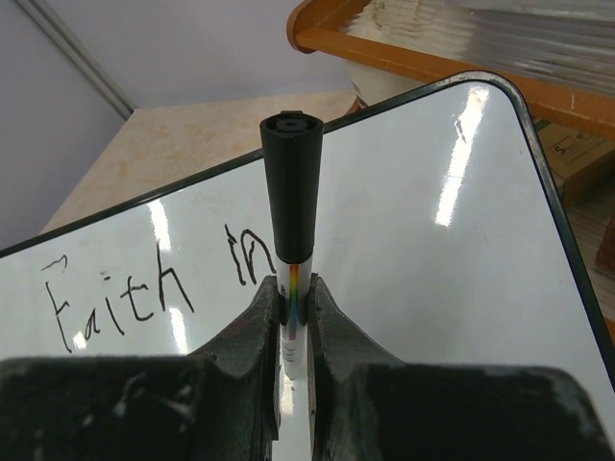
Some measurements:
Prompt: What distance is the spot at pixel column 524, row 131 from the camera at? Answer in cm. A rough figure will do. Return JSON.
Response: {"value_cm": 18}

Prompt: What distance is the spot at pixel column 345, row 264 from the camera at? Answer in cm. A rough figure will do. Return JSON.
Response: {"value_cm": 21}

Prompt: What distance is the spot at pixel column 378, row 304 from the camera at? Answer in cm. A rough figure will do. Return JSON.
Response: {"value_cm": 20}

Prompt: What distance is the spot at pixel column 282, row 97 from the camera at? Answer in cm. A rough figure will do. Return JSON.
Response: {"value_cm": 59}

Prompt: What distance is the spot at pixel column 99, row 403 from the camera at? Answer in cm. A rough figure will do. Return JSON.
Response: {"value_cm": 3}

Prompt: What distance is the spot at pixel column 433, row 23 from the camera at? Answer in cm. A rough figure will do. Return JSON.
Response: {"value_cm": 31}

